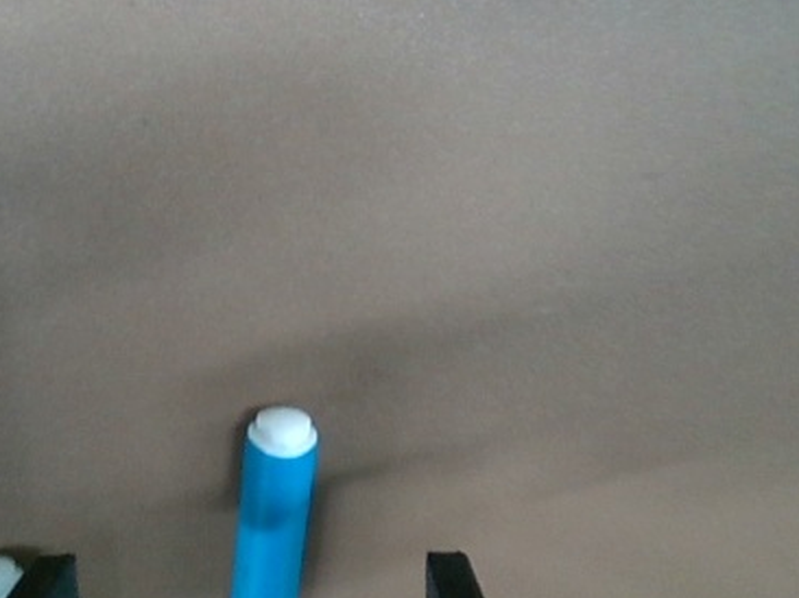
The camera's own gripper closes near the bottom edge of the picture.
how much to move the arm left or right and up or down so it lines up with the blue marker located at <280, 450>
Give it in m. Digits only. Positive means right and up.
(0.01, 0.02)
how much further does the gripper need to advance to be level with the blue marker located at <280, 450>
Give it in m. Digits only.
0.02
